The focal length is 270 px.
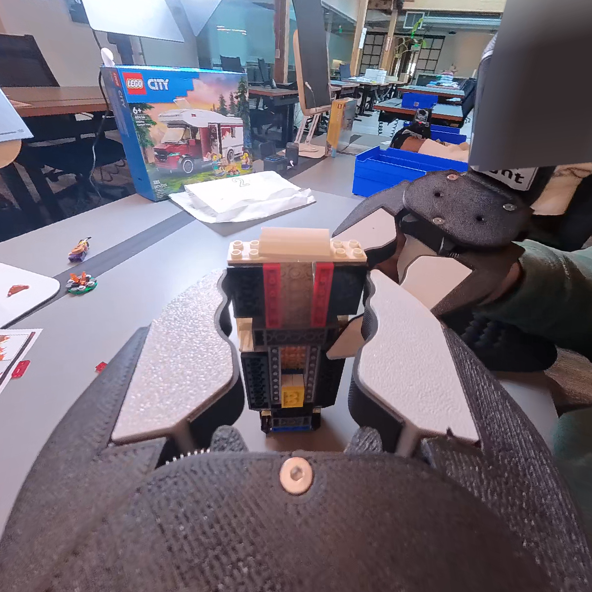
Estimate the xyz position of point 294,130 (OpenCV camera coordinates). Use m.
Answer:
(-0.009, -2.897, 4.655)

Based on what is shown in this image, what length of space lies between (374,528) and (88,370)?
12.39 inches

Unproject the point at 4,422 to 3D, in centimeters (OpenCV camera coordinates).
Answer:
(-24.1, 10.4, 23.0)

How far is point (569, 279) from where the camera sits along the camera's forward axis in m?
0.241

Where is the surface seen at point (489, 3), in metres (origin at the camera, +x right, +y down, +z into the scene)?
(3.474, -5.245, 4.684)

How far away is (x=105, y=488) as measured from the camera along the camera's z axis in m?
0.052

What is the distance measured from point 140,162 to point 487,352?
2.140ft

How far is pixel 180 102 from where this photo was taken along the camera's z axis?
51.5 cm

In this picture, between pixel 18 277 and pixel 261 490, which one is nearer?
pixel 261 490

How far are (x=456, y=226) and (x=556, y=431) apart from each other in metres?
0.239

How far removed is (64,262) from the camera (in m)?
0.396

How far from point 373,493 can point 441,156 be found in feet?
3.533

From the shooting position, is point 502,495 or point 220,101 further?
point 220,101

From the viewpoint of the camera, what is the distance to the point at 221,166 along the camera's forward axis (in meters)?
0.634

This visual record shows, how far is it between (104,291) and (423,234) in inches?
15.00

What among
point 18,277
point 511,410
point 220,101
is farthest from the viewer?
point 220,101

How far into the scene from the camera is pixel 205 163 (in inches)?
23.76

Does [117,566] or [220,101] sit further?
[220,101]

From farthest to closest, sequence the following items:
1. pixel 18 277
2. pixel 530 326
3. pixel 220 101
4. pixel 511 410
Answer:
pixel 220 101
pixel 18 277
pixel 530 326
pixel 511 410

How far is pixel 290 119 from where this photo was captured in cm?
384.9

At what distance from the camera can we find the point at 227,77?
550mm

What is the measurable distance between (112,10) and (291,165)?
0.580 m

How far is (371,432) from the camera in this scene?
6.1cm
